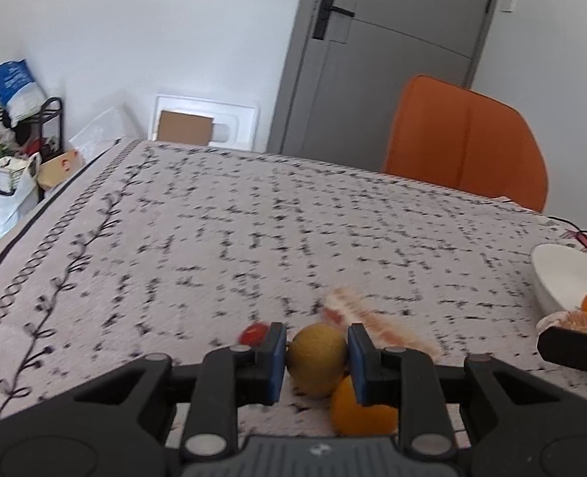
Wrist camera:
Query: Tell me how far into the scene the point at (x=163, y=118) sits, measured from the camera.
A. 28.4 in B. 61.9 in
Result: B
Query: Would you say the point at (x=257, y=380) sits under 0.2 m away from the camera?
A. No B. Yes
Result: B
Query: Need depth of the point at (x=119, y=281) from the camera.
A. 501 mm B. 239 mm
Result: B
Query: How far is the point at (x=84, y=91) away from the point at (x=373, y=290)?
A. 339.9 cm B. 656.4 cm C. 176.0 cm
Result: C
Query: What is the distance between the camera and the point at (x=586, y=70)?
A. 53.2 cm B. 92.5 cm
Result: B
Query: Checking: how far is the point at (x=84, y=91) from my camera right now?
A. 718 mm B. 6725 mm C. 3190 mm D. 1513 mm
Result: D
